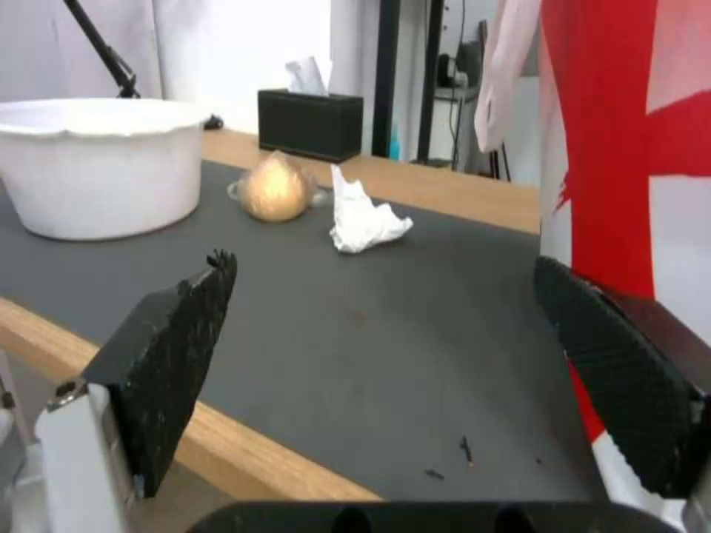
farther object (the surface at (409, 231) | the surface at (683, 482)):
surface at (409, 231)
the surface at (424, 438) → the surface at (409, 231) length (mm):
283
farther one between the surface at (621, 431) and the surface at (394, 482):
surface at (394, 482)
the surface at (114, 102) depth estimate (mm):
521
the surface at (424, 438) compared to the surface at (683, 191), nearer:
surface at (683, 191)
